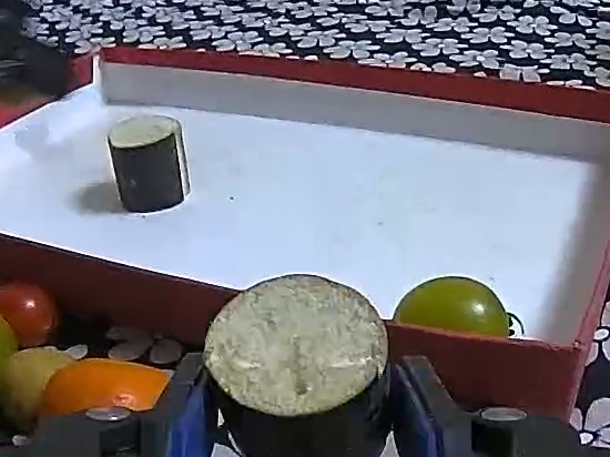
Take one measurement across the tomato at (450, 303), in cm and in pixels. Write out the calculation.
Physical span ~ 3.2 cm
Opposite edges: (404, 296), (510, 313)
Span in the image = sqrt((510 - 404)**2 + (313 - 296)**2) = 107 px
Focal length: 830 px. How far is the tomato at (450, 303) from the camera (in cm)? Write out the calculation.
Depth = focal length * physical span / span in the image = 830 * 3.2 / 107 = 24.8 cm
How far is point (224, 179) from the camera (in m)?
0.391
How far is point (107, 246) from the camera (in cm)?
34.8
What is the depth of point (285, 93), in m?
0.440
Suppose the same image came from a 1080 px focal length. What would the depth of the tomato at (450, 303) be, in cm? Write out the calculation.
Depth = focal length * physical span / span in the image = 1080 * 3.2 / 107 = 32.3 cm
